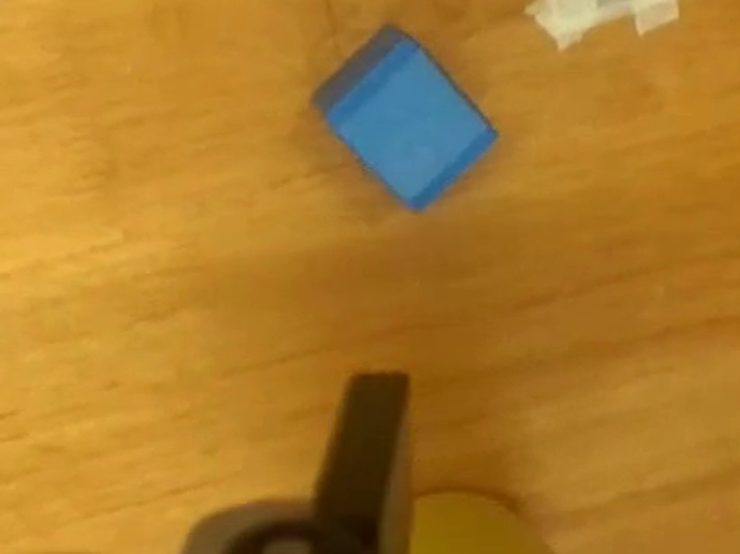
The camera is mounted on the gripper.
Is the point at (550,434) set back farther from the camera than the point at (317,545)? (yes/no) Yes.
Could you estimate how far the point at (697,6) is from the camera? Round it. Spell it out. Thirty-five centimetres.
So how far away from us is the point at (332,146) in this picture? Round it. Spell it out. Thirty-five centimetres.
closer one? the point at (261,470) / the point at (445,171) The point at (445,171).
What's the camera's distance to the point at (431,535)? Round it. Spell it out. Thirty-five centimetres.
